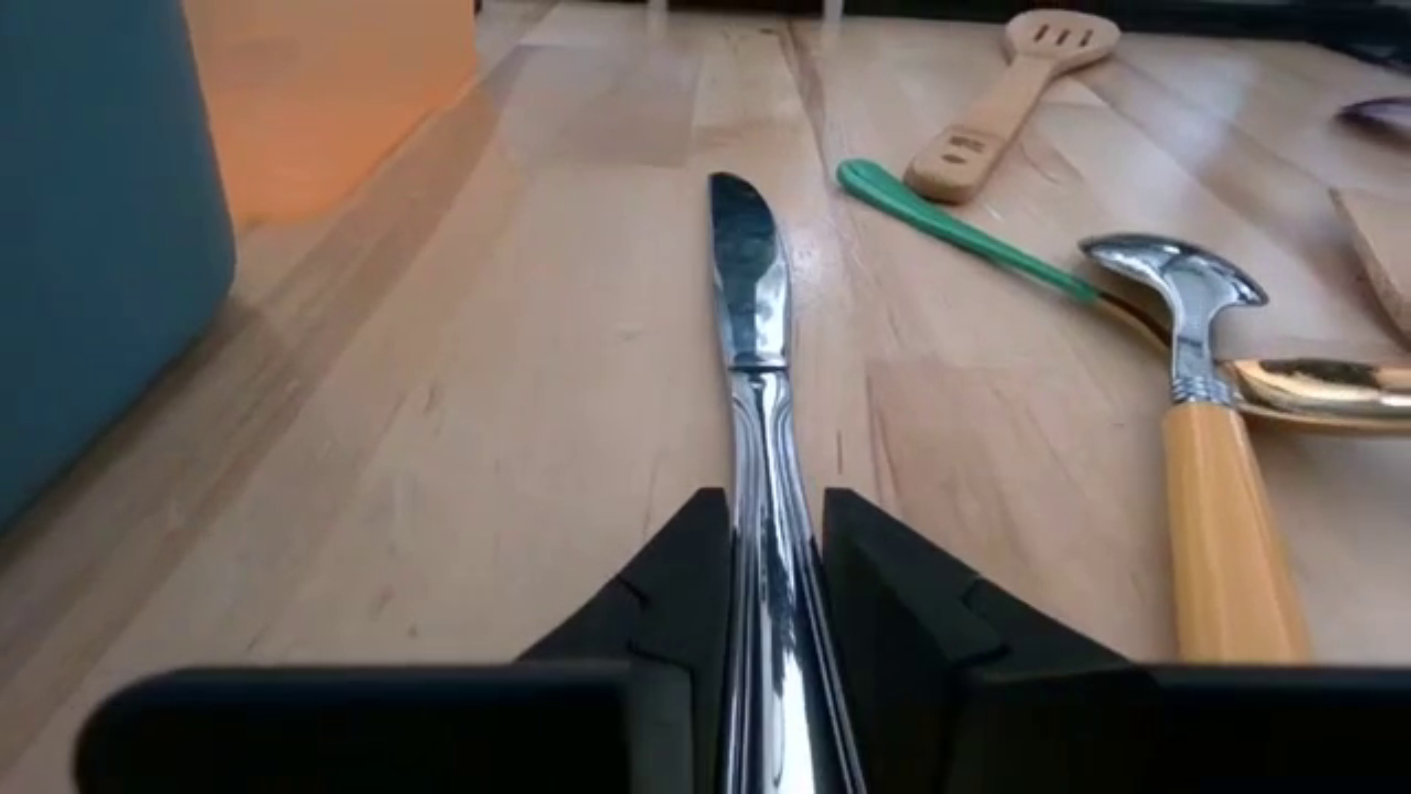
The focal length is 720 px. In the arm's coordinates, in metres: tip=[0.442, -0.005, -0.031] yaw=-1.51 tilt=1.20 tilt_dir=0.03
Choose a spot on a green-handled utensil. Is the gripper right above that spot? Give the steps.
Green-handled utensil: pixel (960, 230)
Going straight down, the gripper lands at: (767, 578)
Gap right in the picture ≈ 0.074 m
Gap up in the picture ≈ 0.145 m
Picture right, in the arm's axes = (cos(yaw), sin(yaw)) = (cos(-1.51), sin(-1.51)) = (0.061, -0.998)
Picture up, in the arm's axes = (-sin(yaw), cos(yaw)) = (0.998, 0.061)
Move = gap right · picture right + gap up · picture up = 0.074 · (0.061, -0.998) + 0.145 · (0.998, 0.061) = (0.149, -0.065) m
Goal = tip + move = (0.442, -0.005) + (0.149, -0.065) = (0.591, -0.070) m
Distance to move = √(0.149² + (-0.065)²) = 0.163 m
Lined up (within 0.02 m)? 0.163 ≥ 0.02, so no
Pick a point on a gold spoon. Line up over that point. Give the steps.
Gold spoon: pixel (1337, 391)
Going straight down, the gripper lands at: (767, 578)
Gap right in the picture ≈ 0.125 m
Gap up in the picture ≈ 0.046 m
Picture right, in the arm's axes = (cos(yaw), sin(yaw)) = (cos(-1.51), sin(-1.51)) = (0.061, -0.998)
Picture up, in the arm's axes = (-sin(yaw), cos(yaw)) = (0.998, 0.061)
Move = gap right · picture right + gap up · picture up = 0.125 · (0.061, -0.998) + 0.046 · (0.998, 0.061) = (0.054, -0.122) m
Goal = tip + move = (0.442, -0.005) + (0.054, -0.122) = (0.496, -0.127) m
Distance to move = √(0.054² + (-0.122)²) = 0.133 m
Lined up already (within 0.02 m)? 0.133 ≥ 0.02, so no
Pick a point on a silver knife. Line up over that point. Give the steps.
Silver knife: pixel (750, 376)
Going straight down, the gripper lands at: (767, 578)
Gap right in the picture ≈ 0.001 m
Gap up in the picture ≈ 0.060 m
Picture right, in the arm's axes = (cos(yaw), sin(yaw)) = (cos(-1.51), sin(-1.51)) = (0.061, -0.998)
Picture up, in the arm's axes = (-sin(yaw), cos(yaw)) = (0.998, 0.061)
Move = gap right · picture right + gap up · picture up = 0.001 · (0.061, -0.998) + 0.060 · (0.998, 0.061) = (0.060, 0.003) m
Goal = tip + move = (0.442, -0.005) + (0.060, 0.003) = (0.502, -0.002) m
Distance to move = √(0.060² + 0.003²) = 0.060 m
Lined up already (within 0.02 m)? 0.060 ≥ 0.02, so no
